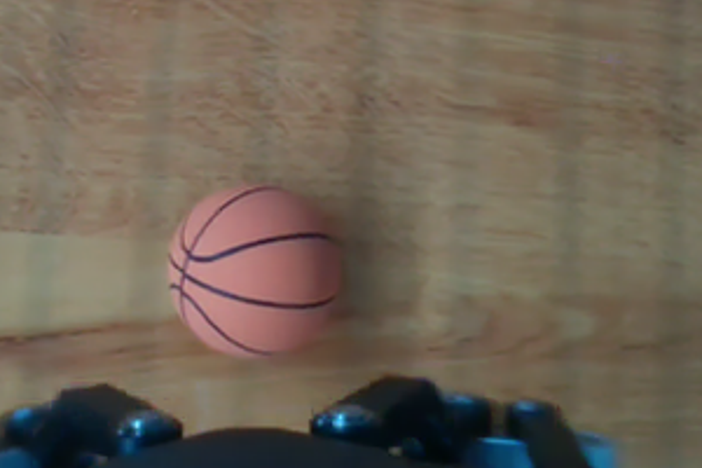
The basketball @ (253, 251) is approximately six centimetres in width.
